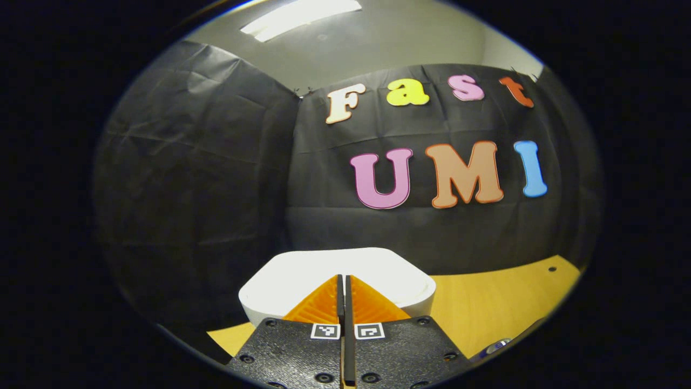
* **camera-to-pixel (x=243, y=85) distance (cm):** 57.1
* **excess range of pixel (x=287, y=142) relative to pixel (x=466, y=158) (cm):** 38.3
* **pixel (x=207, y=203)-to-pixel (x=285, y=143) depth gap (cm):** 46.4
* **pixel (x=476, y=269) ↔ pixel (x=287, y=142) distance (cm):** 128.1
